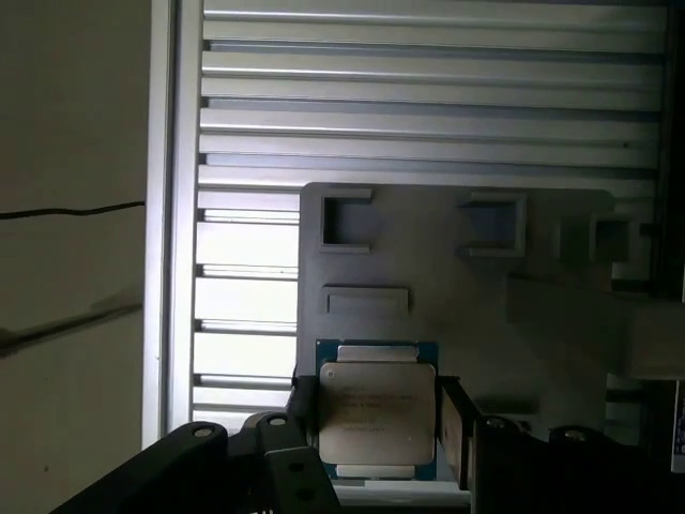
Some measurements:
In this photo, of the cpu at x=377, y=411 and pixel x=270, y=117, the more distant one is pixel x=270, y=117.
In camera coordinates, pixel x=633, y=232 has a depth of 25.1 cm.
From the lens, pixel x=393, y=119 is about 29.4 cm away.
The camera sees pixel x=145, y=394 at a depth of 30.2 cm.
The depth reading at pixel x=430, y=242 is 29.0 cm.
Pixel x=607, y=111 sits 29.1 cm from the camera.
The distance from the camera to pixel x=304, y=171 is 29.7 cm.
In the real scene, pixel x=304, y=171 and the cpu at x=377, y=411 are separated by 19.0 cm, point to point.
